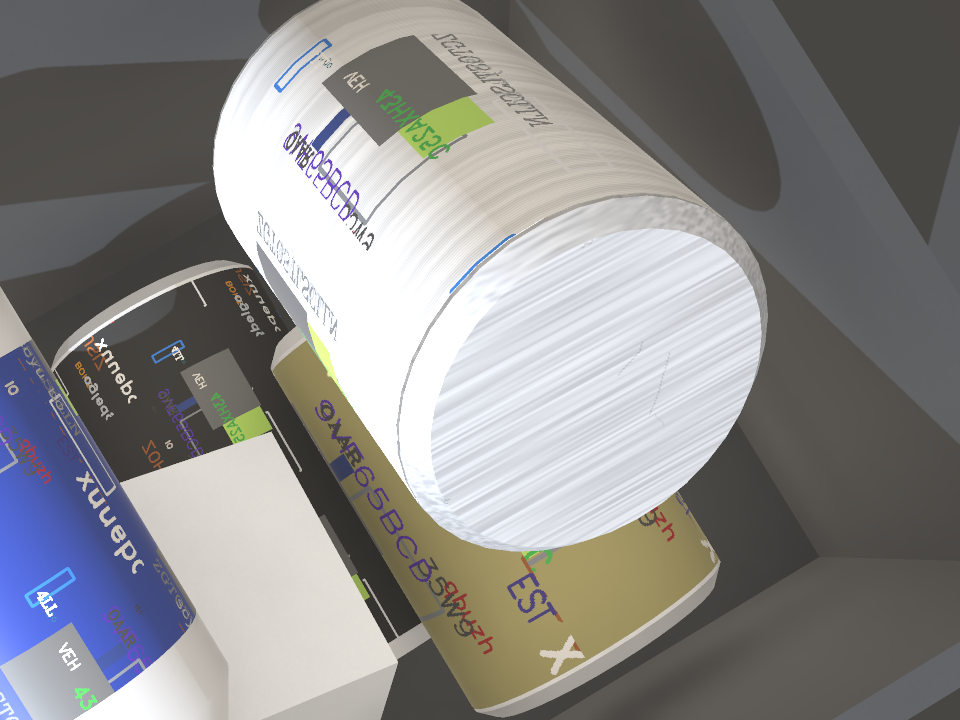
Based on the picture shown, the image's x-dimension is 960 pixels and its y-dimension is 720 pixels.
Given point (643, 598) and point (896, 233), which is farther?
point (643, 598)

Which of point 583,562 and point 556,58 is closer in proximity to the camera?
point 583,562

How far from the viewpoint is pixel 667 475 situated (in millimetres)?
300

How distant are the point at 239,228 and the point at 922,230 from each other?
0.843 ft

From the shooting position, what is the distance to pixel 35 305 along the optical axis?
1.598ft

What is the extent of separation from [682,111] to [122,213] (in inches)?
6.83

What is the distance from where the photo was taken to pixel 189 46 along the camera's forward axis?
0.366 meters

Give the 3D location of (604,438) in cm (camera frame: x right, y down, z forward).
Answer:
(2.2, 1.4, 28.7)

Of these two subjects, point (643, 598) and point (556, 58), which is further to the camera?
point (556, 58)

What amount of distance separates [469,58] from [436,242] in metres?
0.056

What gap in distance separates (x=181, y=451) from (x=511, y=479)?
0.170 meters

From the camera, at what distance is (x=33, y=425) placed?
296 mm

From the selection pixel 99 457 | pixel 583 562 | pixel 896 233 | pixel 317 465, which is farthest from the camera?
pixel 317 465

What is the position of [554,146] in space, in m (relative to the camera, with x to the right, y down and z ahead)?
(0.013, -0.037, 0.279)

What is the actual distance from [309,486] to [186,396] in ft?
0.134

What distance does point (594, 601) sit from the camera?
37.9cm

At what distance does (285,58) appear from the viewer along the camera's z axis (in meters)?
0.326

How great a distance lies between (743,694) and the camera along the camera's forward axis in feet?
1.125

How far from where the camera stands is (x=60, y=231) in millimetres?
436

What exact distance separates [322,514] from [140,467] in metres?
0.051

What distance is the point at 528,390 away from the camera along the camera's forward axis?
0.895 feet

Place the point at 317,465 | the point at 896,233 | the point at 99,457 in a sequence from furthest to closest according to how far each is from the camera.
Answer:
the point at 317,465 > the point at 99,457 > the point at 896,233

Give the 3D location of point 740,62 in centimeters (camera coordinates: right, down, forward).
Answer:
(4.9, -5.6, 30.1)
